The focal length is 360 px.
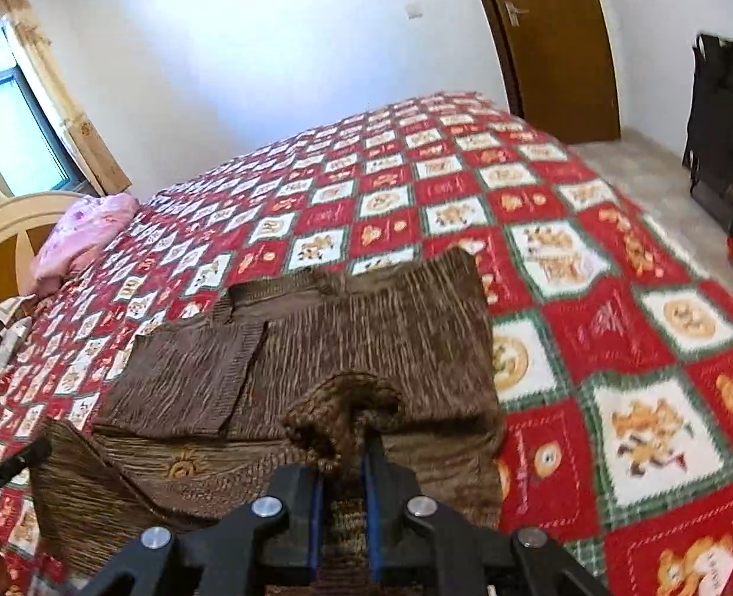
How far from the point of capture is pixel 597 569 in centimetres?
10.8

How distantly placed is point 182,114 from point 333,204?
213.2cm

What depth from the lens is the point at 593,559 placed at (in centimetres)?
11.4

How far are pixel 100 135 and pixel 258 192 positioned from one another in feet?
6.077

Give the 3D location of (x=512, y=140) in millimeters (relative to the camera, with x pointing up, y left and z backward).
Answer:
(323, -295, -634)

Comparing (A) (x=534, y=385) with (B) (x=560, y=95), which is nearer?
(A) (x=534, y=385)

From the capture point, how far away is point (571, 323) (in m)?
0.256

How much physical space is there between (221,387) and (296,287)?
15.7 centimetres

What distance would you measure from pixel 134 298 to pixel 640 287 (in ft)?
2.682

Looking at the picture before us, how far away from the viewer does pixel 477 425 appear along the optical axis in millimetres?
209

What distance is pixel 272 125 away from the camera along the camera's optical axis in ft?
6.991

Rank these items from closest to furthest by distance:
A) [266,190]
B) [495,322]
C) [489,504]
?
[489,504], [495,322], [266,190]

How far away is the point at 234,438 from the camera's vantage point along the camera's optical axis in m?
0.278

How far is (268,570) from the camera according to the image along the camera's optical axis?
0.180 feet

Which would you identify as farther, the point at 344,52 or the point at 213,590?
the point at 344,52

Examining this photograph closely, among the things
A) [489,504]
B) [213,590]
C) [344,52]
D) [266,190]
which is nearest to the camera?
[213,590]

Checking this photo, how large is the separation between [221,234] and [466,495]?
66.6 centimetres

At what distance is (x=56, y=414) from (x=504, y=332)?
66.3 cm

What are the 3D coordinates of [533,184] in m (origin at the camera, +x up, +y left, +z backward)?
(0.171, -0.245, -0.473)

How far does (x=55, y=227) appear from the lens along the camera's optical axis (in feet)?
3.949

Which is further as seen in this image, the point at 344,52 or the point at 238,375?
the point at 344,52

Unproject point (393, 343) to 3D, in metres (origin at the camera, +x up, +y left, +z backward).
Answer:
(-0.038, -0.023, -0.302)

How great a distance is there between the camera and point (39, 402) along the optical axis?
46.2cm
